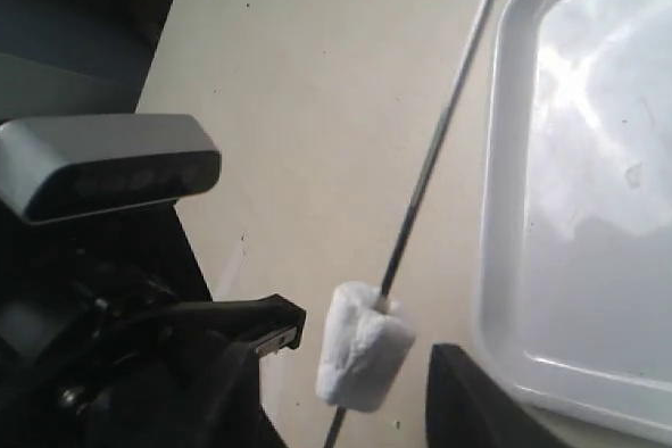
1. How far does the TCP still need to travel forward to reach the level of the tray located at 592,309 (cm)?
About 9.9 centimetres.
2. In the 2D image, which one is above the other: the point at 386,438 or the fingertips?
The fingertips appear above the point at 386,438 in the 2D image.
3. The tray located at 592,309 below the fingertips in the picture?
No.
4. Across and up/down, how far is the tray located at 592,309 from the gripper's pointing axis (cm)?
It's 10.0 centimetres right and 3.5 centimetres down.
